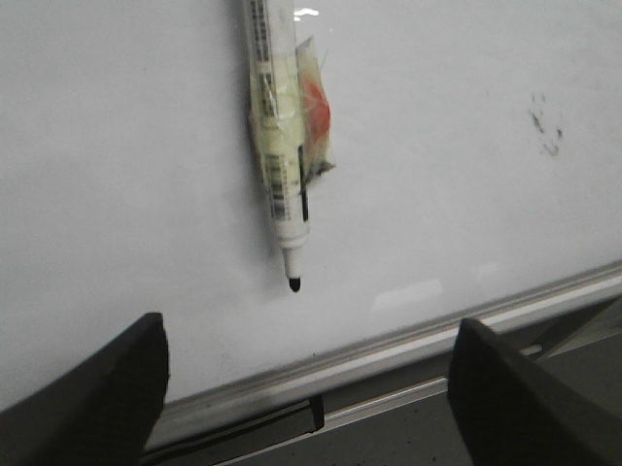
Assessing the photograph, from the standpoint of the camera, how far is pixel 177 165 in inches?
7.07

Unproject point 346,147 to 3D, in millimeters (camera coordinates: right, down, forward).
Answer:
(14, -27, 193)

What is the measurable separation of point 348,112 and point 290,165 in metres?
0.036

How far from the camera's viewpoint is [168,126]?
0.568ft

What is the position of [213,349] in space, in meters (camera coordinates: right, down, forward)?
(-0.045, 0.062, 0.220)

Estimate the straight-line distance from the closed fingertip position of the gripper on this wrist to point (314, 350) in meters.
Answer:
0.121

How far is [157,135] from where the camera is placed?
0.569 ft

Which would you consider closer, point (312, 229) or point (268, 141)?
point (268, 141)

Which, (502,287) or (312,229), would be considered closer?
(312,229)

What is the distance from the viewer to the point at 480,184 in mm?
215

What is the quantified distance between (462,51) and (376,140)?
0.047 m

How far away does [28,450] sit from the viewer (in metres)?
0.062

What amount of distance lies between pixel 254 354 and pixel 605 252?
184 mm

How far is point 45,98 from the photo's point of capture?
0.527 feet

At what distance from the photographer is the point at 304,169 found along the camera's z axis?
17.6 centimetres

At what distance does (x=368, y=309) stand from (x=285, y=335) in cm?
4.2

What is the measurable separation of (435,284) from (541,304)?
59 millimetres

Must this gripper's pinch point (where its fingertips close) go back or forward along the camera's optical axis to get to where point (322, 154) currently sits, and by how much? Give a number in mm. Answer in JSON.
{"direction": "forward", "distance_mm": 71}

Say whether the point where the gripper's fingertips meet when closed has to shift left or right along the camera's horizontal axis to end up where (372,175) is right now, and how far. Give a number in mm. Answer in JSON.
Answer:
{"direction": "right", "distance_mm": 26}

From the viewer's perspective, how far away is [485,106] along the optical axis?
20.0 centimetres

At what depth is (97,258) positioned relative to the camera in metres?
0.187

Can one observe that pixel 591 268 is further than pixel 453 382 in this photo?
Yes

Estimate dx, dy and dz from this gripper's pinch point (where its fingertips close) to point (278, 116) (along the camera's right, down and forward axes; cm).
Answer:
(-1.1, -6.6, 4.4)

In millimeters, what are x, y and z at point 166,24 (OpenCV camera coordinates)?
(-48, -62, 160)

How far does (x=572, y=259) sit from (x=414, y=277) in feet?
0.278

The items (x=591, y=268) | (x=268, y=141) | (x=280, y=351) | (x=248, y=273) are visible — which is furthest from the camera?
(x=591, y=268)

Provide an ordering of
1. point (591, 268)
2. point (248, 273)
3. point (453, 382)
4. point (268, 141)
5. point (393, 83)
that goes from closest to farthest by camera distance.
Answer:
point (453, 382) < point (268, 141) < point (393, 83) < point (248, 273) < point (591, 268)
